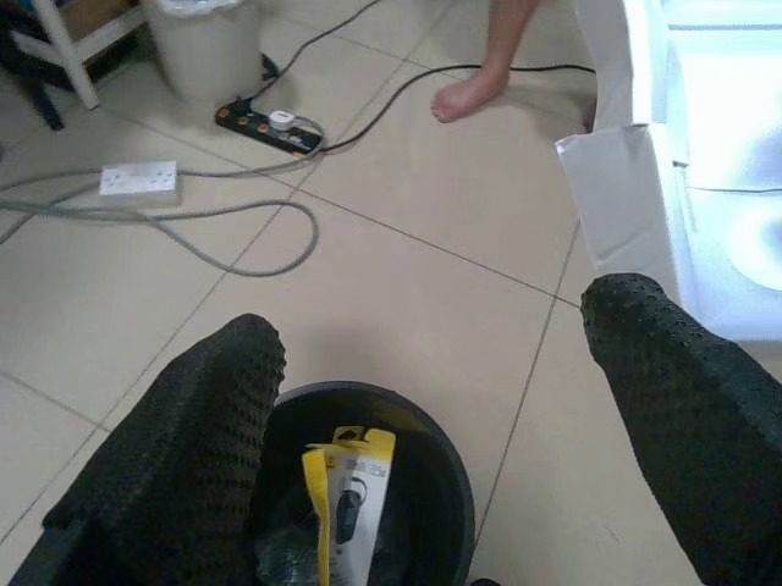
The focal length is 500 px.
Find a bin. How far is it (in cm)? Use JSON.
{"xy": [204, 39], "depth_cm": 97.9}
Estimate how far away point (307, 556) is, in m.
0.583
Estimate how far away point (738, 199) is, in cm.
15.6
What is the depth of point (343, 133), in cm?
112.6
